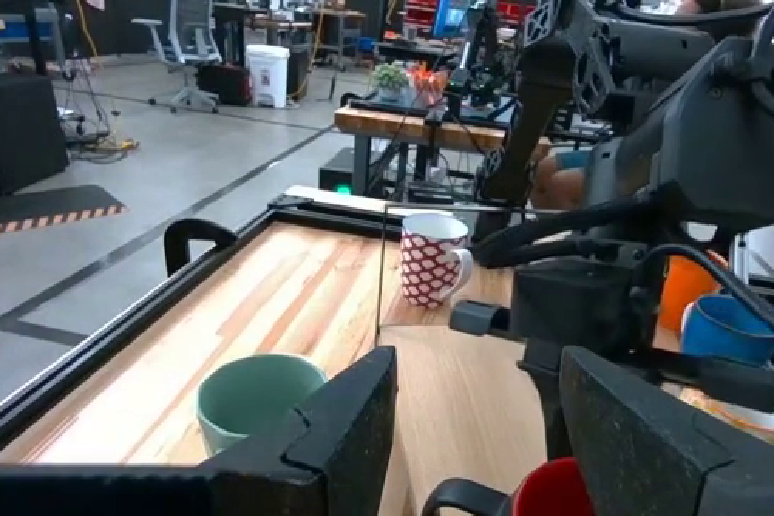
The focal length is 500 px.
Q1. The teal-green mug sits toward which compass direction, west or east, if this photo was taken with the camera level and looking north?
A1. west

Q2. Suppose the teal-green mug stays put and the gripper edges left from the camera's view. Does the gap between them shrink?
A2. yes

